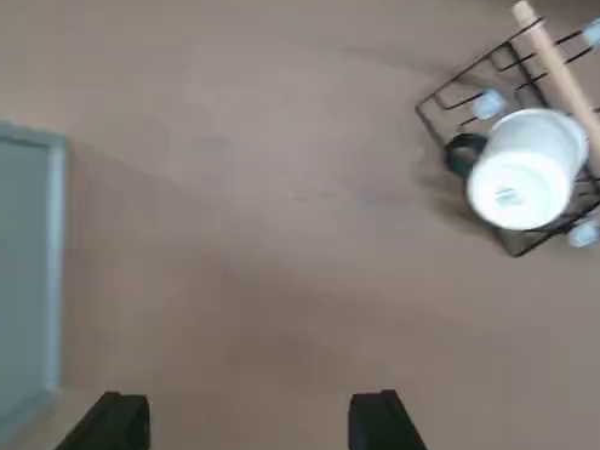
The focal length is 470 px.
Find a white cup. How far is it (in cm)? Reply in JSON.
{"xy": [530, 163], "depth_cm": 41.4}
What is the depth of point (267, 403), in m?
0.626
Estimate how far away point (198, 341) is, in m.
0.619
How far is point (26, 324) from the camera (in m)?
0.563
